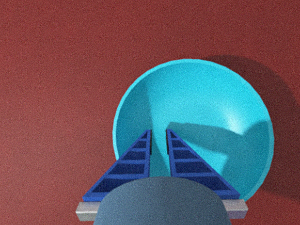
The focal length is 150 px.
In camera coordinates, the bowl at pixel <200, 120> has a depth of 15 cm.
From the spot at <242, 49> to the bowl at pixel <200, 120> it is 8 cm.
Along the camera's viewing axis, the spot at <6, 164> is 22 cm out.
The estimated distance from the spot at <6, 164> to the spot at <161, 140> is 22 cm.
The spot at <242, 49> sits 15 cm from the camera.
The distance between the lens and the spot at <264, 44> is 14 cm.
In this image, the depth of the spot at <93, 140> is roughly 19 cm.
